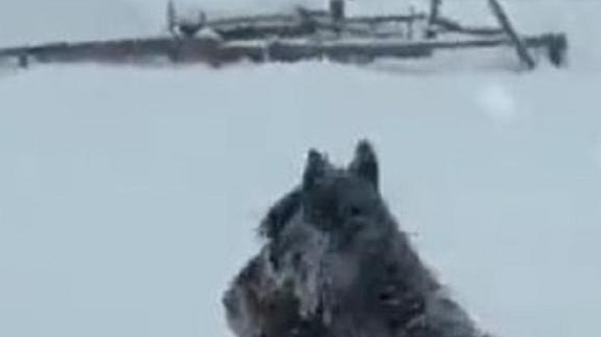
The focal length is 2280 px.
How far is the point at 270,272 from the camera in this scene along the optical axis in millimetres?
6747

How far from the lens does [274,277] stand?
6.73 meters

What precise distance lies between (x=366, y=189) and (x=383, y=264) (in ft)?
0.78

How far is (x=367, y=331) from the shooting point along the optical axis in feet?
21.6

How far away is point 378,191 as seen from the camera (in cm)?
683

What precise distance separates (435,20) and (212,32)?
232 cm

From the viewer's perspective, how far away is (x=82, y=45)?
20.7 m

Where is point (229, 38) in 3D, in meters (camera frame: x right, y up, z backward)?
(-0.71, 1.29, -22.53)

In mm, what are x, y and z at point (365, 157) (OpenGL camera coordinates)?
(193, 33, -6759)

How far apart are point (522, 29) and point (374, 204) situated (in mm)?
17699

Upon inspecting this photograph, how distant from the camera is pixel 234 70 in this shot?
748 inches

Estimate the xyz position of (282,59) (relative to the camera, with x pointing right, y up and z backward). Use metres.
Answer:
(-0.16, 0.99, -20.49)

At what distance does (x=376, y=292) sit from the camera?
6621 mm

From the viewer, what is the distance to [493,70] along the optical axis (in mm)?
21105

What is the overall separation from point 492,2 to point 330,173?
15950 mm

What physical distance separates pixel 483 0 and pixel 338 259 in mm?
20911

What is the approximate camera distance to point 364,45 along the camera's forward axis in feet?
69.6
